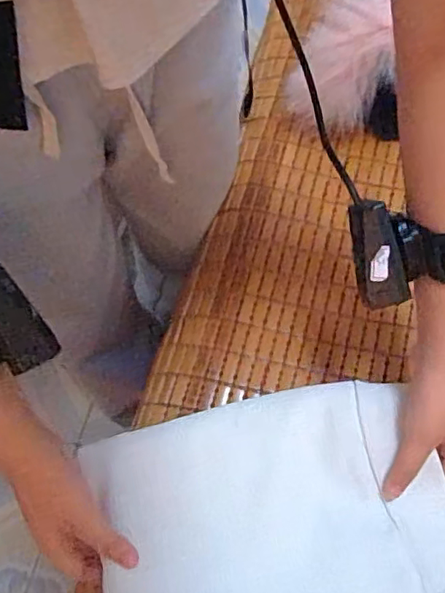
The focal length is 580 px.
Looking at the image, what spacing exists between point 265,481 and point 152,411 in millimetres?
144

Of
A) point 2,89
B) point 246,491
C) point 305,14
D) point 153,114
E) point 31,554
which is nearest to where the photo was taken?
point 2,89

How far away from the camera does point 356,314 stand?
22.24 inches

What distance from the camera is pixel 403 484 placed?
427mm

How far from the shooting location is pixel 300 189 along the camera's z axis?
2.093 feet

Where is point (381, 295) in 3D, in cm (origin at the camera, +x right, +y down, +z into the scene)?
(11.0, 0.0, 39.0)

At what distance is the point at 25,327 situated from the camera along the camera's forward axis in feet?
1.318

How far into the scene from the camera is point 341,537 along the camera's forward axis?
43.2 cm

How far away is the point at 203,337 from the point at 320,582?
0.255 m

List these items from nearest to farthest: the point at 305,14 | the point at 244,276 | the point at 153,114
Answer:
the point at 153,114, the point at 244,276, the point at 305,14

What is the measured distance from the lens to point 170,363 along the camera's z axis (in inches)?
22.45

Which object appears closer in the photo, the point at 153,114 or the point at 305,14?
the point at 153,114

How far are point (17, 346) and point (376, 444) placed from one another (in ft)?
0.930

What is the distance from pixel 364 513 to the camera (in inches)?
17.33

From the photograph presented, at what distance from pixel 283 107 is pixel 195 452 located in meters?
0.416

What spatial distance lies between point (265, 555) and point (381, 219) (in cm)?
26.6

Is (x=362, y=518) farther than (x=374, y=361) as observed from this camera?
No

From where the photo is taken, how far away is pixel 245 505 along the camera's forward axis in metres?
0.446

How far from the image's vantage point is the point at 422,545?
42.5 cm

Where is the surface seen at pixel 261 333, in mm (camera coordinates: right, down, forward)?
(39, 37, 566)

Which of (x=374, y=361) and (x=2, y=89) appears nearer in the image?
(x=2, y=89)

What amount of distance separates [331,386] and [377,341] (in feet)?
0.312

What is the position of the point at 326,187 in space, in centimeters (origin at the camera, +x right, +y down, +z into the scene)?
(11.4, -11.7, 63.7)
